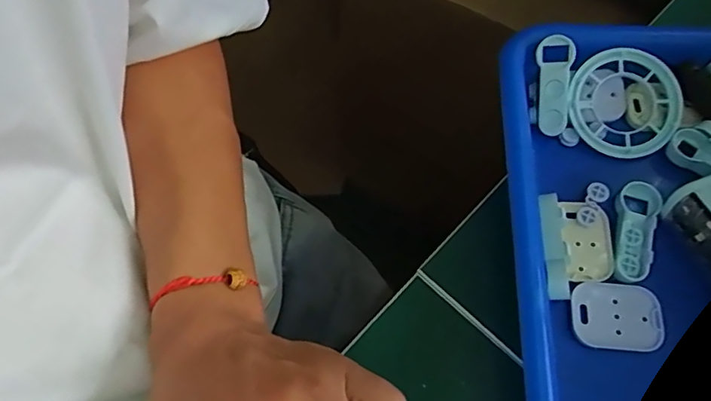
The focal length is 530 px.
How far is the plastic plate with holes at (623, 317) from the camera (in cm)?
23.8
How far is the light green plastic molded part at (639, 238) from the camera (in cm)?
24.9
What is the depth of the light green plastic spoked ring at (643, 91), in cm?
26.8
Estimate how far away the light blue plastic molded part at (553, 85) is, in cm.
26.8
